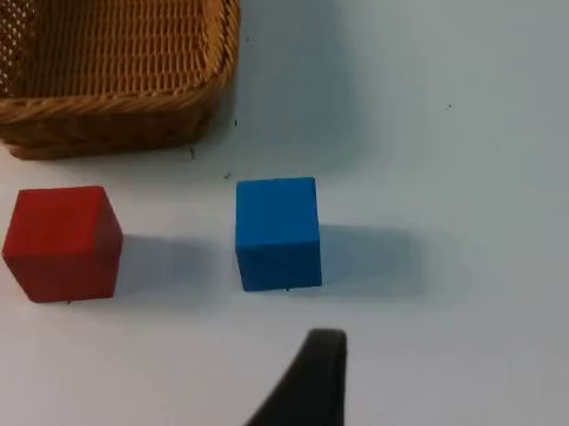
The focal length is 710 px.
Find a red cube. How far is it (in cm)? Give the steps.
Location: (64, 239)
Edge pixels: (59, 189), (65, 299)
Span in the image = √((65 - 59)² + (299 - 189)²) = 110 px
Real span ≈ 6.8 cm
Distance from the camera = focal length · real span / span in the image = 710 · 6.8 / 110 = 43.9 cm
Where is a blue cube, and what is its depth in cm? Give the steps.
Location: (278, 251)
Edge pixels: (273, 180), (280, 288)
Span in the image = √((280 - 273)² + (288 - 180)²) = 108 px
Real span ≈ 6.8 cm
Distance from the camera = focal length · real span / span in the image = 710 · 6.8 / 108 = 44.7 cm
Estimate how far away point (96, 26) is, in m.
0.61
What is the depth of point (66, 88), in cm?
56.2
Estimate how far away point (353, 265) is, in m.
0.47
